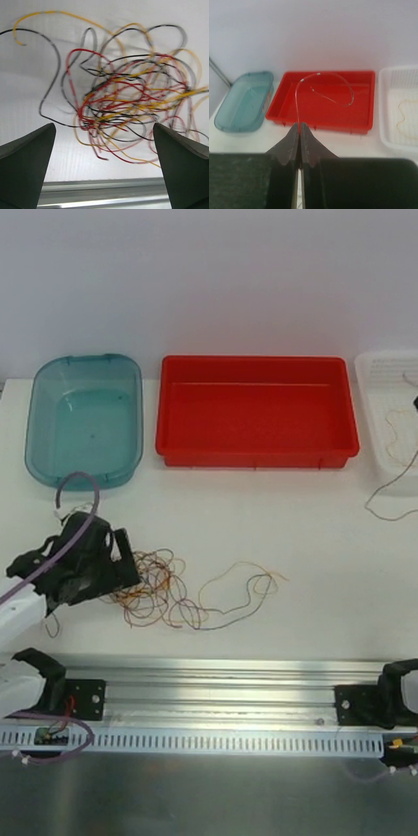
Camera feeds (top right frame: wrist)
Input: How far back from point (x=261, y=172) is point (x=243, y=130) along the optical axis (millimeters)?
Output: 686
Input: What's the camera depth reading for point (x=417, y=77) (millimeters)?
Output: 714
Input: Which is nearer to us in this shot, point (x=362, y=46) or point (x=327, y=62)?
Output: point (x=362, y=46)
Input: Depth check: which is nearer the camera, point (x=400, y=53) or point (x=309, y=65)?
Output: point (x=400, y=53)
